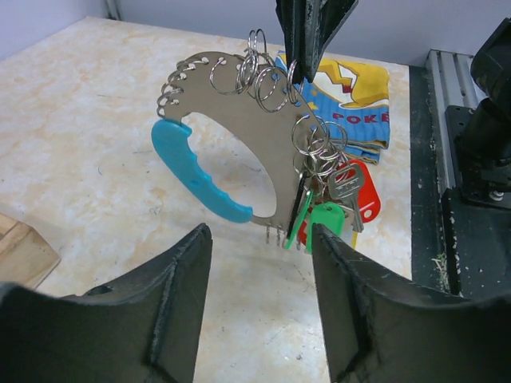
**Question:** Compute the lateral displacement of the light-blue grip from the center of the fingertips.
(1) right by 5.9 cm (2) left by 5.9 cm
**Answer:** 2

**Question:** Range to the light-blue grip?
(1) 13.2 cm (2) 8.7 cm (3) 20.0 cm
**Answer:** 3

